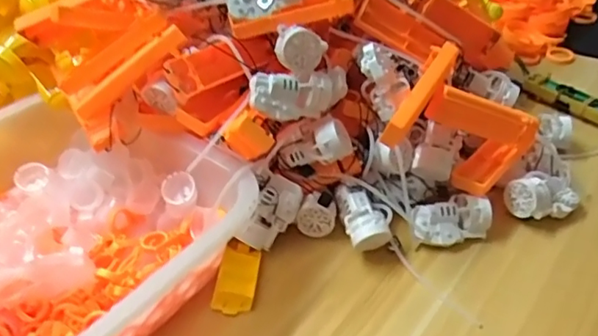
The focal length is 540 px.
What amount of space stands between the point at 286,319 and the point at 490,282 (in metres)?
0.177

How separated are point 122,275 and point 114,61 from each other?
0.188m

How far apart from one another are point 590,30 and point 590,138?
32.3 cm

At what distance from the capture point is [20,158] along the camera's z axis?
0.583 metres

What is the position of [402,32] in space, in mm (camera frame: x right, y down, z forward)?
(100, -130, 523)

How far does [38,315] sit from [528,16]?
28.22 inches

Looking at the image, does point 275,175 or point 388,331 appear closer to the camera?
point 388,331

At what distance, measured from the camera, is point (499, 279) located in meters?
0.469

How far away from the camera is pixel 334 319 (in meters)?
0.446

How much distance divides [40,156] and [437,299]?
43.6 cm

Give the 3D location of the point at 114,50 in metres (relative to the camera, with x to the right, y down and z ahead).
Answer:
(-0.161, -0.103, 0.476)

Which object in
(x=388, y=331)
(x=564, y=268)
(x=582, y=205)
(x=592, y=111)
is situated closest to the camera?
(x=388, y=331)

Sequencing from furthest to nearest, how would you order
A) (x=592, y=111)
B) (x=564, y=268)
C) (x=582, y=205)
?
(x=592, y=111) → (x=582, y=205) → (x=564, y=268)

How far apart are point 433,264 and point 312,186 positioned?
127 millimetres

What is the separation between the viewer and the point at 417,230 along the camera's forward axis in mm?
483

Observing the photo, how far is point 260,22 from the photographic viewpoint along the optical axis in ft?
1.539

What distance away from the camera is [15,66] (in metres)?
0.548

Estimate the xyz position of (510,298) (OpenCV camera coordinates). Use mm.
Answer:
(177, 109, 455)

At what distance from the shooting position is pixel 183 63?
0.448 m

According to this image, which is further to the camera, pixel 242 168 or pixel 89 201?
pixel 89 201

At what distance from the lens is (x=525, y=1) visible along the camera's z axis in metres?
0.780

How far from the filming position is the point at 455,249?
487 mm

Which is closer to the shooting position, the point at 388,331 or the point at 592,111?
the point at 388,331
